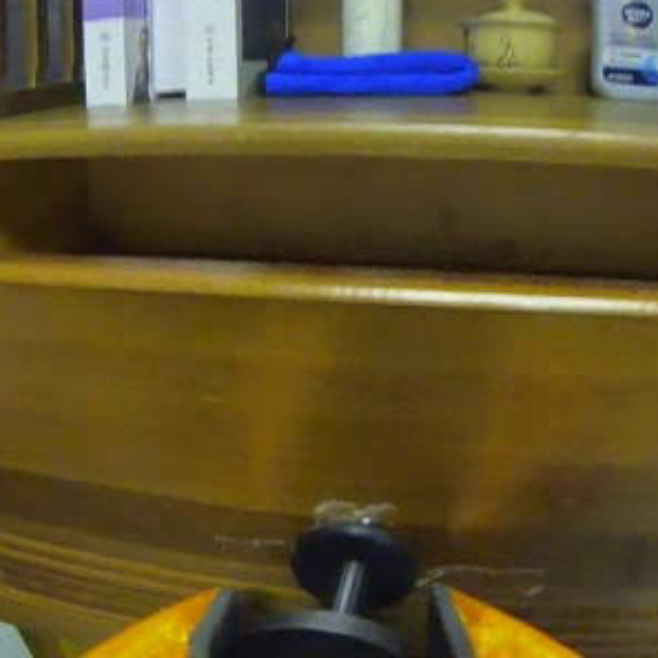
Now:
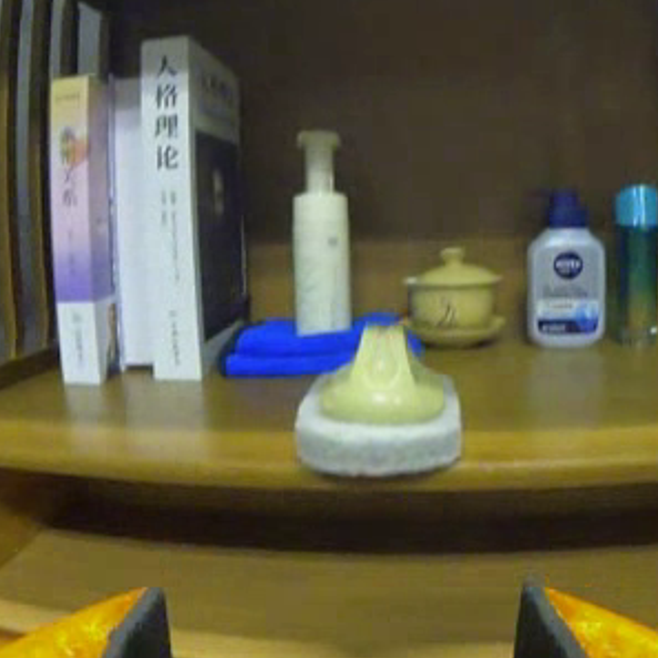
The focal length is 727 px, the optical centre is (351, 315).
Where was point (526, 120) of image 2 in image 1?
out of view
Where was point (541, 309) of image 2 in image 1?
[607, 56]
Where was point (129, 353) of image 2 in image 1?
[160, 78]
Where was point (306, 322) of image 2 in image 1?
[354, 48]
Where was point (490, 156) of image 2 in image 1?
out of view
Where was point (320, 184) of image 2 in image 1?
out of view
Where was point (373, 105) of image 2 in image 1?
out of view
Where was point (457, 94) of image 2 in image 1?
out of view
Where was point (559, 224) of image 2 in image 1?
out of view
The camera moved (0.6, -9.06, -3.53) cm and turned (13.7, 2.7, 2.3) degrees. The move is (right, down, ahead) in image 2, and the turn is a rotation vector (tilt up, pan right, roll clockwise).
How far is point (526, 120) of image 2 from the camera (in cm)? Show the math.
In image 1: out of view, so can't triangulate
Depth: about 62.8 cm
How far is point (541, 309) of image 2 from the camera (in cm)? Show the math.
In image 1: (607, 56)
Lens distortion: too large to triangulate
Depth: about 56.3 cm
